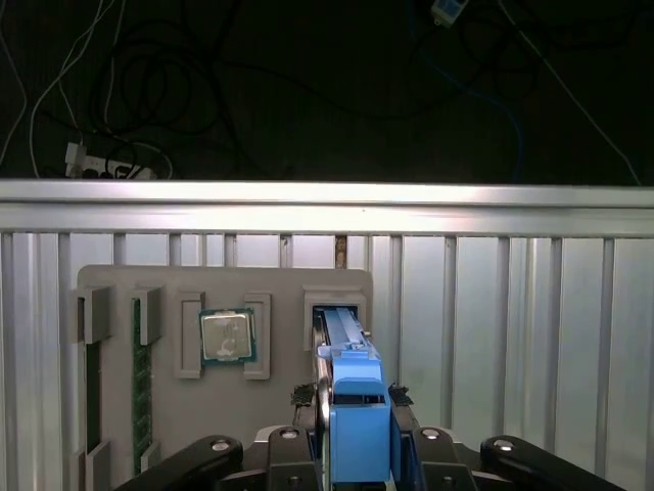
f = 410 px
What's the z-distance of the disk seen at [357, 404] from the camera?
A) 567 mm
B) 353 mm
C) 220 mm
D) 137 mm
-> D
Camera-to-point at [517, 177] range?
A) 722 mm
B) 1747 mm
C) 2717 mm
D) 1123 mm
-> D
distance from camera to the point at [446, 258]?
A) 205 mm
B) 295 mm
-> B
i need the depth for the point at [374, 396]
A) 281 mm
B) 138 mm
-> B
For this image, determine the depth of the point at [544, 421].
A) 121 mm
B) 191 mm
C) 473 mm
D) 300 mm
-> D
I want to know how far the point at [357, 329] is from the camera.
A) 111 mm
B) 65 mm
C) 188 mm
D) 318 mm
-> C
